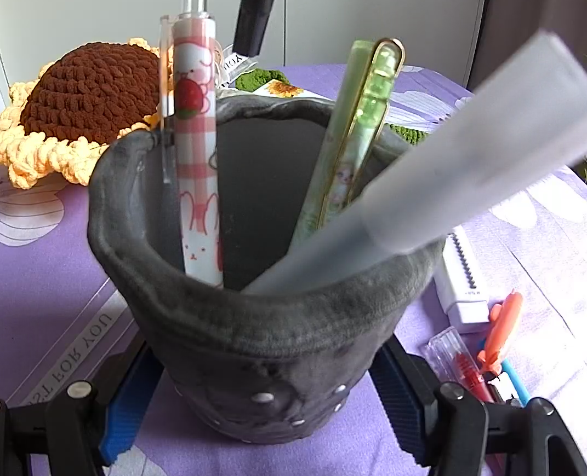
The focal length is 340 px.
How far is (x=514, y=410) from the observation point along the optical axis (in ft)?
0.221

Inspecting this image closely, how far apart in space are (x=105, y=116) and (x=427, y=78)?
1.356ft

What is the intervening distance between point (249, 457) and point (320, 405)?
2.12 inches

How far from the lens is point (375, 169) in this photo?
6.9cm

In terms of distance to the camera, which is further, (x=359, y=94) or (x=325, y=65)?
(x=325, y=65)

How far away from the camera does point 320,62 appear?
0.609 meters

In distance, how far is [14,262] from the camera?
0.519ft

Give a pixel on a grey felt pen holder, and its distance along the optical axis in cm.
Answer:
(267,334), 4.1 cm

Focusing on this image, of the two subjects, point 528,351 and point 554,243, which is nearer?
point 528,351

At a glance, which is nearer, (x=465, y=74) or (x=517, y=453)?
(x=517, y=453)

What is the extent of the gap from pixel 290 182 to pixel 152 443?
109mm

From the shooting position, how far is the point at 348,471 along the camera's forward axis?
103mm

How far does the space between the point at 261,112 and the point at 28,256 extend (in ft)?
0.592

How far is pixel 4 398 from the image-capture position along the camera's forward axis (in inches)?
3.94

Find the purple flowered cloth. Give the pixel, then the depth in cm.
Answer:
(10, 317), 13.1 cm

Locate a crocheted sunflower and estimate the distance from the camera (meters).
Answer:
[86,98], 0.180 meters

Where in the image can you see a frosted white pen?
(459, 175)

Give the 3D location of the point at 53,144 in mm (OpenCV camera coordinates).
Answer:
(-156, -62, 174)

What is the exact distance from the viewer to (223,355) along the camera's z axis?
43mm

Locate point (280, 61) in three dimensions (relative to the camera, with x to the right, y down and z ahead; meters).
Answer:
(-0.020, -0.337, 0.580)

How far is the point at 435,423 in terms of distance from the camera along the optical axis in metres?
0.068

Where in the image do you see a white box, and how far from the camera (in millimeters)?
[462,273], 156 millimeters

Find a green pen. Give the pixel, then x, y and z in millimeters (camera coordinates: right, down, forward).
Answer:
(355, 142), at (13, -20, 66)
